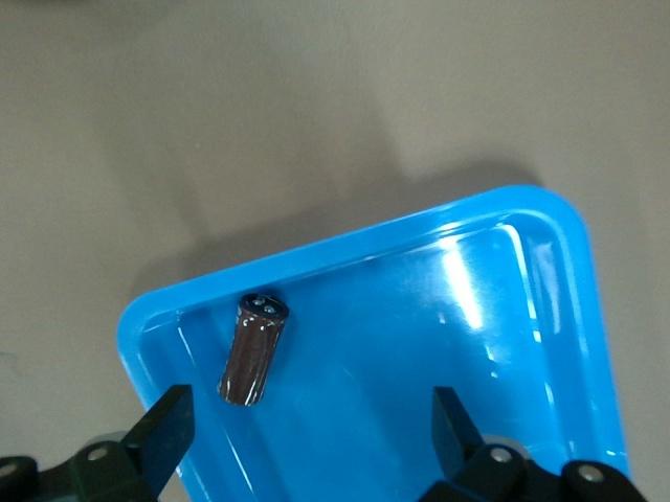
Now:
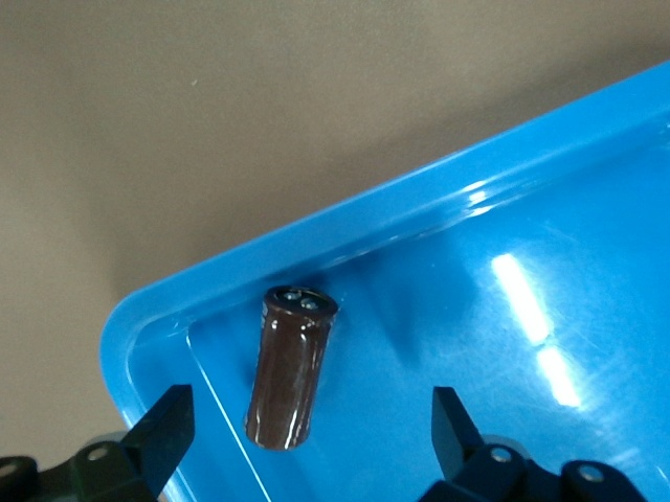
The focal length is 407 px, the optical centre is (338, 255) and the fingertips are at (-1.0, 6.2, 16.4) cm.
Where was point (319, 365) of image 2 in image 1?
[273, 351]
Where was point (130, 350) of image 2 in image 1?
[139, 333]
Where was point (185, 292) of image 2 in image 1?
[184, 296]
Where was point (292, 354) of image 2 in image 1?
[255, 342]
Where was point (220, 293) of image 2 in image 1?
[209, 299]
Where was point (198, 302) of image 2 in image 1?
[192, 304]
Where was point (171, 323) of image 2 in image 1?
[170, 315]
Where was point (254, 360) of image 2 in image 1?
[229, 344]
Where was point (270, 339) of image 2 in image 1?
[241, 332]
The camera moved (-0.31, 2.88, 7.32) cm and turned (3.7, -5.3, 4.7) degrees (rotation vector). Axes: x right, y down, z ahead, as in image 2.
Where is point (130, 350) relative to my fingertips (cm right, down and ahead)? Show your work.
Same point in image 1: (139, 333)
Lens distortion: small
Corrected for the turn = (139, 333) rotated by (-3.7, 5.3, -4.7) degrees = (189, 371)
Parallax in x = 189 - 130 = 59 px
Pixels from centre = 189 - 338 = -149 px
Depth = (focal length * move right - pixels from centre * move ahead) / parallax = (407 * (-0.31) - (-149) * 7.32) / 59 = (-126.17 - (-1090.68)) / 59 = 964.51 / 59 = 16.3 cm
Right of the camera = (x - centre x) * depth / focal length = (130 - 338) * 16.3 / 407 = -8.3 cm
Down from the camera = (y - centre y) * depth / focal length = (350 - 255) * 16.3 / 407 = 3.8 cm
From the fingertips = (right, down, depth) - fingertips = (-8.3, 3.8, 16.3) - (-1.0, 6.2, 16.4) = (-7.3, -2.4, -0.1) cm
Between the fingers? no
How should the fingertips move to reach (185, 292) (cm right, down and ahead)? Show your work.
Same point in image 1: (184, 296)
Lens distortion: small
Corrected for the turn = (184, 296) rotated by (-3.7, 5.3, -4.7) degrees = (229, 332)
Parallax in x = 229 - 185 = 44 px
Pixels from centre = 229 - 338 = -109 px
Depth = (focal length * move right - pixels from centre * move ahead) / parallax = (407 * (-0.31) - (-109) * 7.32) / 44 = (-126.17 - (-797.88)) / 44 = 671.71 / 44 = 15.3 cm
Right of the camera = (x - centre x) * depth / focal length = (185 - 338) * 15.3 / 407 = -5.8 cm
Down from the camera = (y - centre y) * depth / focal length = (292 - 255) * 15.3 / 407 = 1.4 cm
From the fingertips = (right, down, depth) - fingertips = (-5.8, 1.4, 15.3) - (-1.0, 6.2, 16.4) = (-4.8, -4.8, -1.1) cm
Between the fingers? no
